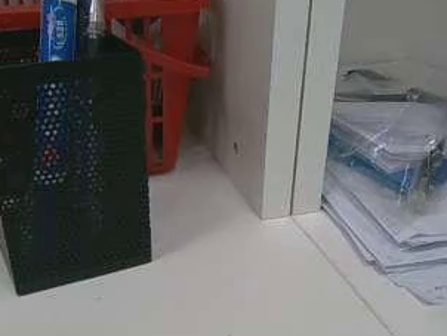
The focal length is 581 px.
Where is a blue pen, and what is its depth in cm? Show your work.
Pixel: (60, 15)
Endpoints: (41, 19), (78, 19)
Size in the image = 78 - 41 = 37 px
True size: about 1.7 cm
Distance from the camera = focal length * true size / size in the image = 581 * 1.7 / 37 = 26.7 cm
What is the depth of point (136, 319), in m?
0.268
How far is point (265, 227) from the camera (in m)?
0.339
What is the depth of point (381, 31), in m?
0.562
